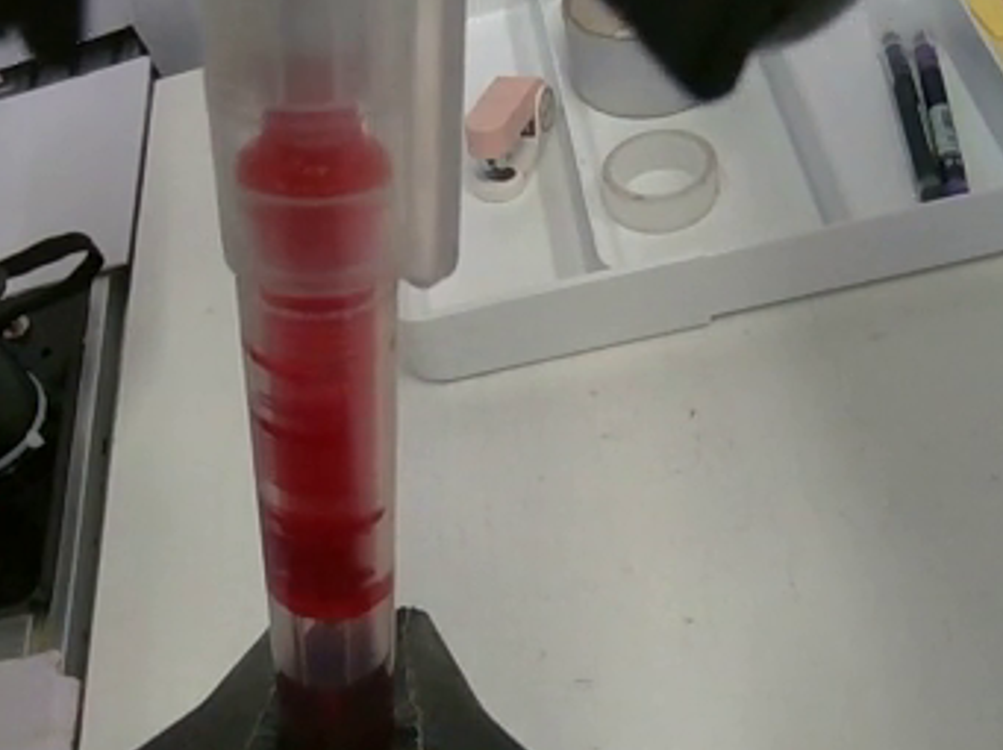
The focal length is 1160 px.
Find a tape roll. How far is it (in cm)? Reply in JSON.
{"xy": [619, 77], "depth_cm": 55.8}
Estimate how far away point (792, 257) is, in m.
0.468
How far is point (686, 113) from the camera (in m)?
0.566
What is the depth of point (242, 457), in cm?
52.6
